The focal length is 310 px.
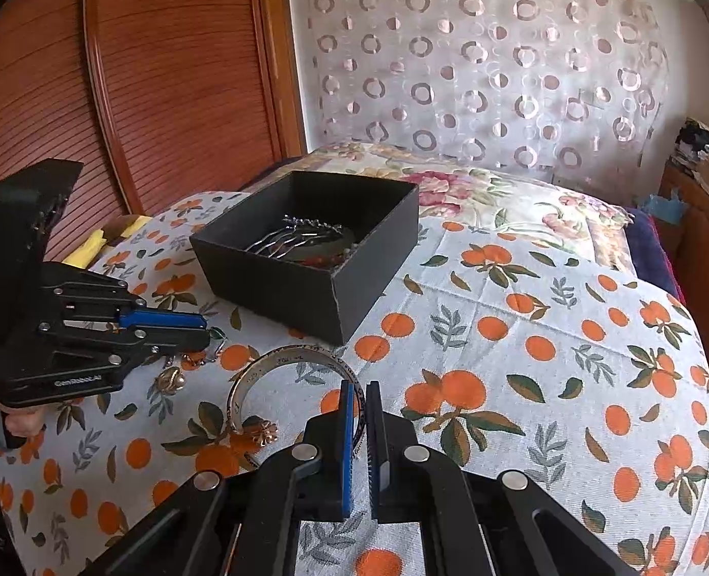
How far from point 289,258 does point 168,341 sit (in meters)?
0.10

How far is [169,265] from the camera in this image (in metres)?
0.29

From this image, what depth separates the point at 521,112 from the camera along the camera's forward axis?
144.6cm

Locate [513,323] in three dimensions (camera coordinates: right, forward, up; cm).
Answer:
(10.6, 19.0, -2.2)

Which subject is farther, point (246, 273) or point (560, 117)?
point (560, 117)

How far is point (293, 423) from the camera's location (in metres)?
0.15

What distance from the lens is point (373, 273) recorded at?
0.20 meters

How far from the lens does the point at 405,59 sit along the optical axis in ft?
5.07

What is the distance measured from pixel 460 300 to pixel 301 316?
10.9 centimetres

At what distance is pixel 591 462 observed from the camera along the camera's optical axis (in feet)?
0.36

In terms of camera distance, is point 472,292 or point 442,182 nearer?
point 472,292

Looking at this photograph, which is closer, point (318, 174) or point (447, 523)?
point (447, 523)

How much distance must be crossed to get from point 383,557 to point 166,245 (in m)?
0.37

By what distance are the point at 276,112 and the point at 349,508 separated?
142.0 centimetres

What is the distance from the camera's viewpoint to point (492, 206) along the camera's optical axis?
0.90 metres

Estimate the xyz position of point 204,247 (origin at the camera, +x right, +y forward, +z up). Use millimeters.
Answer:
(-102, 197, 29)

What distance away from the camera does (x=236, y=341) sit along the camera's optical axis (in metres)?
0.20

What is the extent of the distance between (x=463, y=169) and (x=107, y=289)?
1228 mm

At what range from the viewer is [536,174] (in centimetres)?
162.8

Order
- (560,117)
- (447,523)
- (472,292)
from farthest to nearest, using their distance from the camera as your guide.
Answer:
(560,117), (472,292), (447,523)

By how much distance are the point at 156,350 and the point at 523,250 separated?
290mm

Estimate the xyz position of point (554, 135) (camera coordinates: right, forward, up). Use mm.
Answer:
(1169, 1419, 934)

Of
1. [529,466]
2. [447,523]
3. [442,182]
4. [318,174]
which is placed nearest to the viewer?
[447,523]
